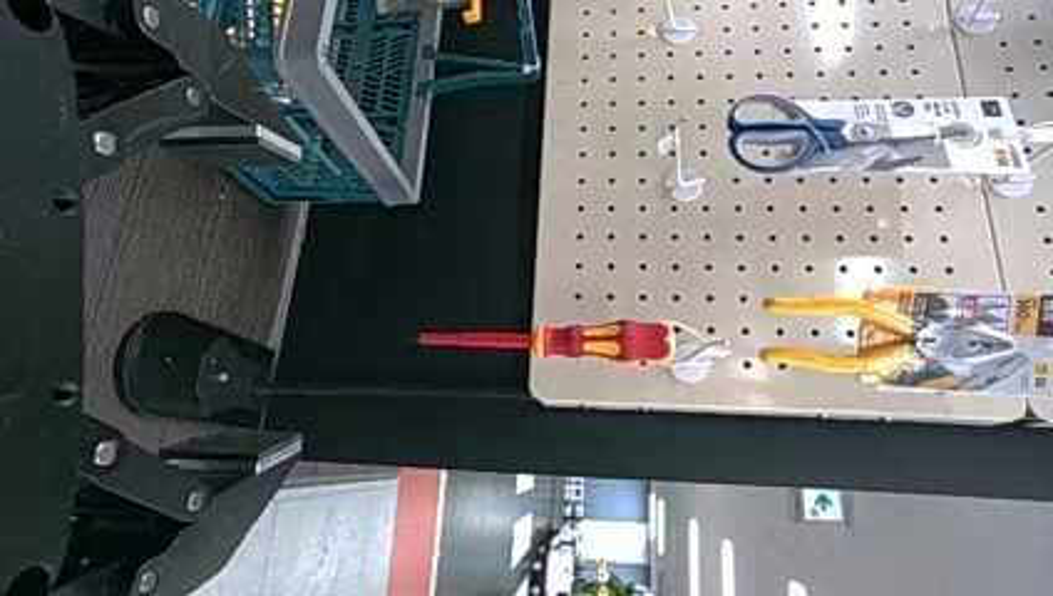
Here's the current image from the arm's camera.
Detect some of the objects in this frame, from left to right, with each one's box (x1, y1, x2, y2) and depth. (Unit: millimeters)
1. red screwdriver: [417, 320, 676, 365], 379 mm
2. beige pegboard: [531, 0, 1026, 425], 500 mm
3. white pegboard hook: [656, 0, 700, 45], 554 mm
4. white pegboard hook: [658, 114, 708, 201], 500 mm
5. white pegboard hook: [668, 323, 733, 385], 445 mm
6. blue scissors: [728, 94, 939, 174], 422 mm
7. yellow pliers: [760, 296, 1018, 382], 351 mm

